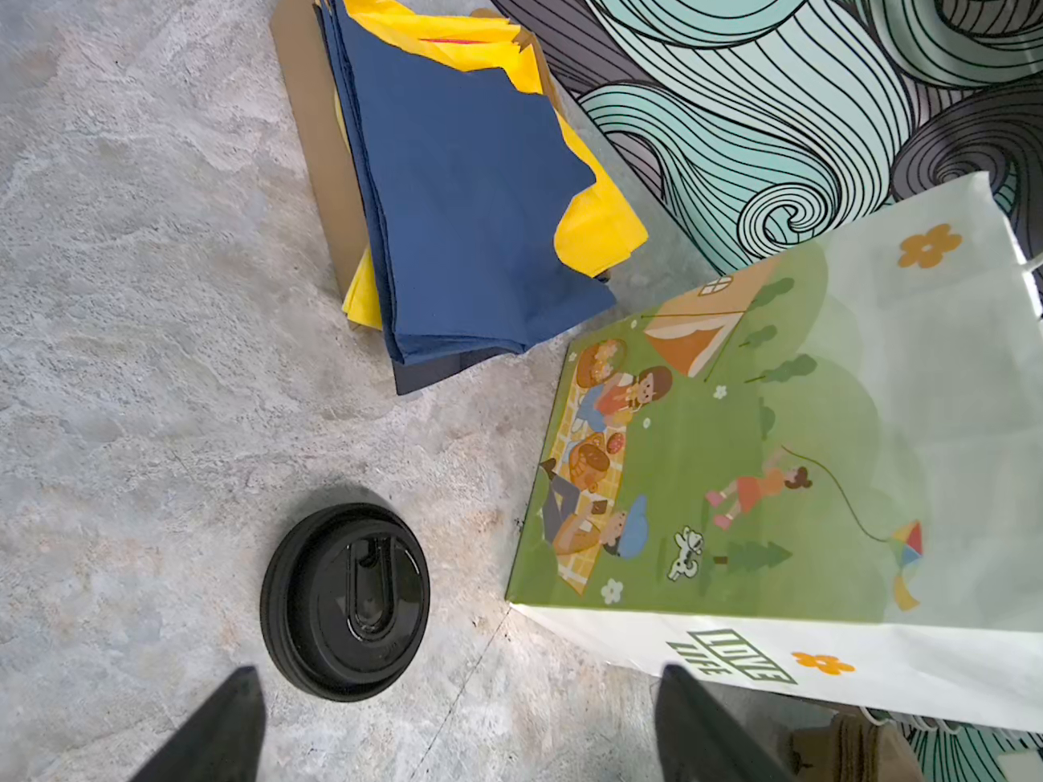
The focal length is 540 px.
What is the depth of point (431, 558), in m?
0.330
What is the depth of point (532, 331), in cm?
35.3
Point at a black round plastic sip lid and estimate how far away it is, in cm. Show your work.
Pixel: (346, 580)
Endpoints: (260, 602), (429, 602)
Apparent size = 429 − 260 = 169 px
Actual size ≈ 8.5 cm
Depth = focal length × actual size / apparent size = 540 × 8.5 / 169 = 27.2 cm
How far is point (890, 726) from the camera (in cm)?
47.2
